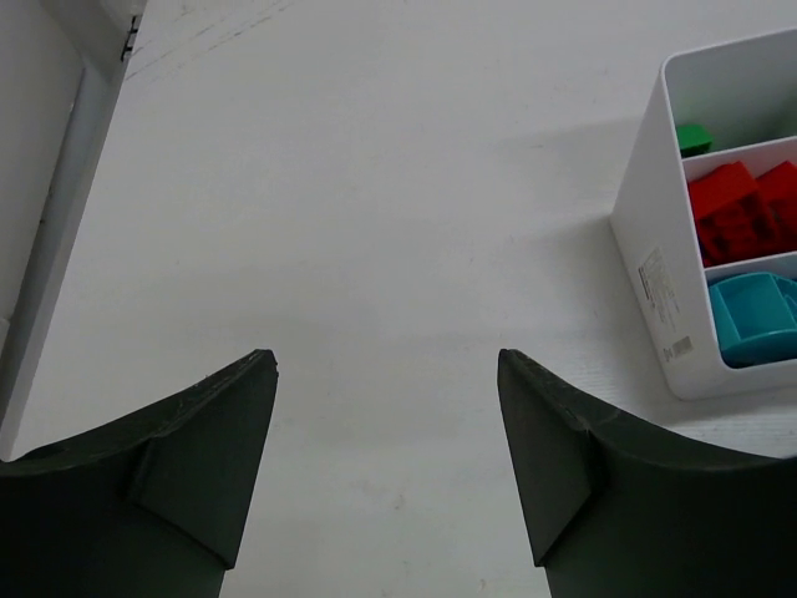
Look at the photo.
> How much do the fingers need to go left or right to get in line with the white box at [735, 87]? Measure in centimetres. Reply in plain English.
From here, 18.4 centimetres right.
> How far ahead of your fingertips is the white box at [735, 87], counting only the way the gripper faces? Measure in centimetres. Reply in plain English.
Looks like 17.0 centimetres.
